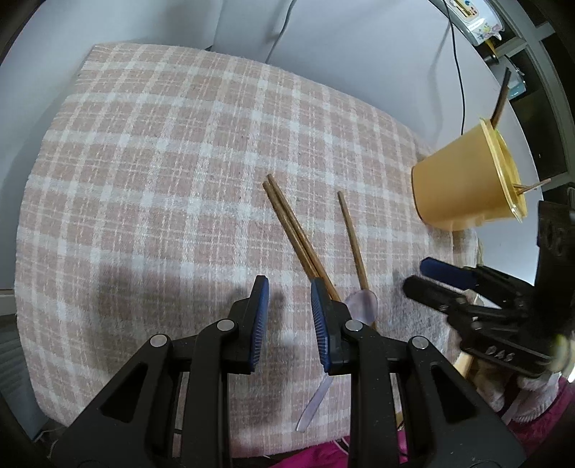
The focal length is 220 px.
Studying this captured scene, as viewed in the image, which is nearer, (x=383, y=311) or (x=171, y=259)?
(x=171, y=259)

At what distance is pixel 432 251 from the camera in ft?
0.83

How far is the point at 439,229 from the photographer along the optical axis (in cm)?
26.9

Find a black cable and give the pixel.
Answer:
(460, 80)

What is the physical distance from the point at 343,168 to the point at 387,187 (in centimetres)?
6.4

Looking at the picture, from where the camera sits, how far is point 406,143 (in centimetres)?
27.7

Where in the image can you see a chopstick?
(501,101)

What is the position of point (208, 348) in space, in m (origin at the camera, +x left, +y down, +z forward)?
(0.027, 0.041, 0.063)

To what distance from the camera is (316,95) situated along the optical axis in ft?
0.73

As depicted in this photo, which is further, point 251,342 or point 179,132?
point 179,132

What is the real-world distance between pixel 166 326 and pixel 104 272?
0.06m

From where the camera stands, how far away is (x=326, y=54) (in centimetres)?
29.4

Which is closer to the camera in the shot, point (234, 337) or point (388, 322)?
point (234, 337)

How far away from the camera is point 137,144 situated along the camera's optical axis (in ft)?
0.46

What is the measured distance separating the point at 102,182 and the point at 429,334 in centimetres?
39.1

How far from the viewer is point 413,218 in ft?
0.81

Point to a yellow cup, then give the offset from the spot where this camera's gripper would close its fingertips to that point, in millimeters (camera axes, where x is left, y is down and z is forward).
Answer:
[464,184], offset (-189, -81, 50)

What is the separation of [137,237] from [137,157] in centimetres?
6.4

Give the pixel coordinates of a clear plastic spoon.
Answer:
[361,304]

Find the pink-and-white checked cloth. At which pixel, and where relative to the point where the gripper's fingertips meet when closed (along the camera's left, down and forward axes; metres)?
(162, 180), offset (0.096, -0.070, 0.016)

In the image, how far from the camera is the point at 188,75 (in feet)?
0.55

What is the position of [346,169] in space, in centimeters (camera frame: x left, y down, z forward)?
(-5.9, -5.9, 21.7)
